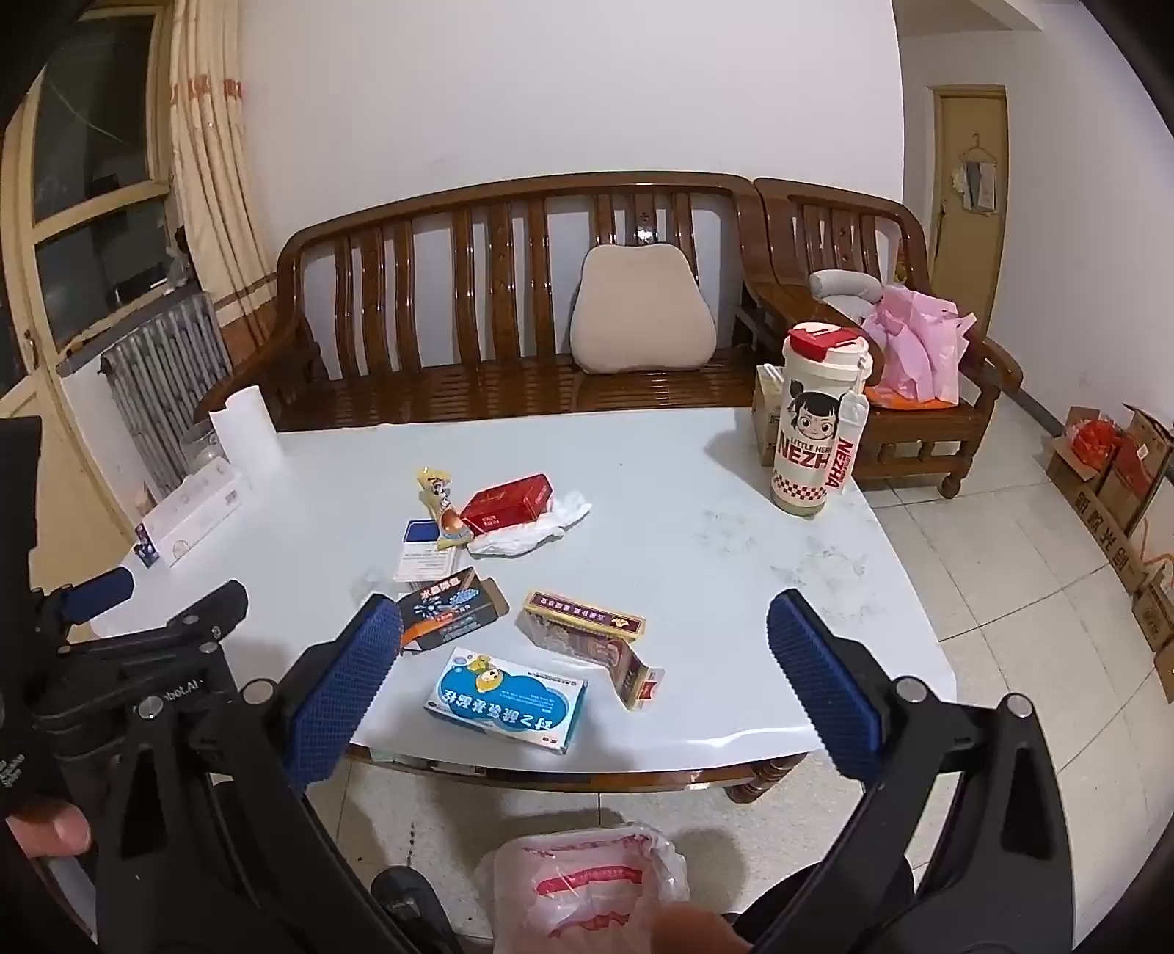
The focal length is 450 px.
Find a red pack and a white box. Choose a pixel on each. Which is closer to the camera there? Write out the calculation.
Red pack: pixel (519, 501), depth ≈ 42.1 cm
White box: pixel (210, 494), depth ≈ 47.8 cm
Comparison: 42.1 < 47.8
Answer: red pack
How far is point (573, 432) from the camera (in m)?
0.613
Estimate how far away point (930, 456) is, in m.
1.090
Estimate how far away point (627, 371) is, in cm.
128.0
